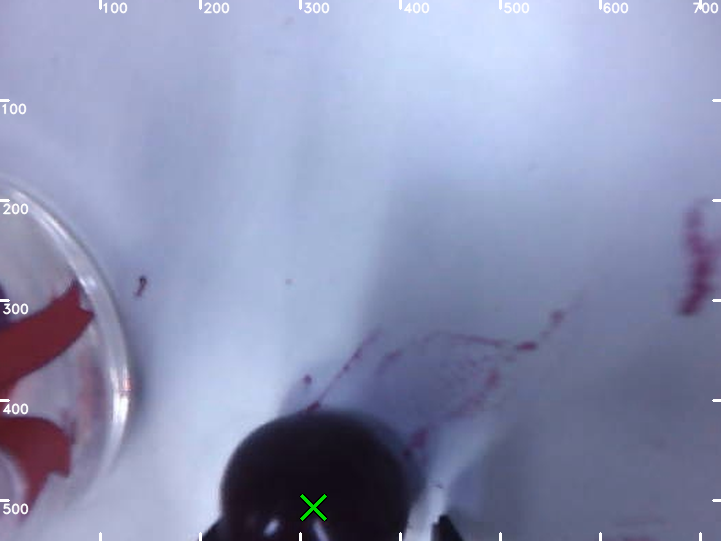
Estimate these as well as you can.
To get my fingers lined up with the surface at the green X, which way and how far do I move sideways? It comes to 0.2 cm to the left.
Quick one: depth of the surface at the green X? 8.9 cm from the camera.
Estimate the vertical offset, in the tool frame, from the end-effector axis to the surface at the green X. 0.8 cm up.
